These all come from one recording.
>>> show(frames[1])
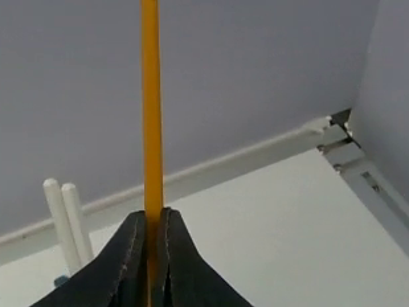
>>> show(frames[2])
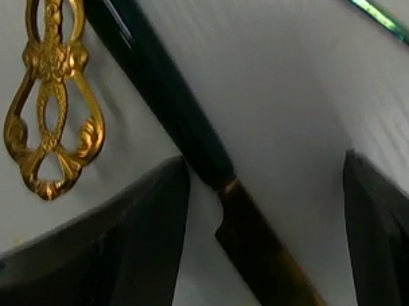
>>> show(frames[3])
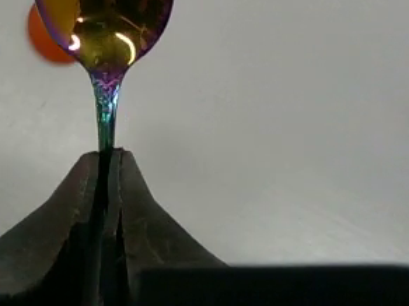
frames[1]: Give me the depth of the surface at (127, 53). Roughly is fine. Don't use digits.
forty-one centimetres

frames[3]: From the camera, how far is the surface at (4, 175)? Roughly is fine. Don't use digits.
thirty centimetres

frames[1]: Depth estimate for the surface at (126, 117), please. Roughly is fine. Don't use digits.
forty-five centimetres

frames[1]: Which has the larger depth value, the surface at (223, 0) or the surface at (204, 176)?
the surface at (204, 176)

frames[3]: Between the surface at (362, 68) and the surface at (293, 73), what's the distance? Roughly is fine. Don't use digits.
four centimetres

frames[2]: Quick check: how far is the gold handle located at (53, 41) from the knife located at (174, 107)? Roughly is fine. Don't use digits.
three centimetres

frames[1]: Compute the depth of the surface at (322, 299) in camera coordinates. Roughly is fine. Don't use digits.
forty-two centimetres

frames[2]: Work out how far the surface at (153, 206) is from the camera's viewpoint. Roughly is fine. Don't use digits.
eleven centimetres

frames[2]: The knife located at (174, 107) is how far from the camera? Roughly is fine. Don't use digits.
fourteen centimetres

